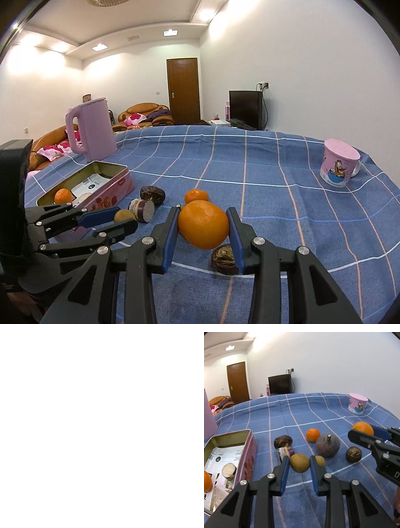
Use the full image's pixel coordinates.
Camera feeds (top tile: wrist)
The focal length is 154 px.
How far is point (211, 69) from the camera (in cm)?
288.4
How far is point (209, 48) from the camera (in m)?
2.704
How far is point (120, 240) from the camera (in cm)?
12.6
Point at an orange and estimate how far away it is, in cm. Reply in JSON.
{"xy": [203, 224], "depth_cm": 9.8}
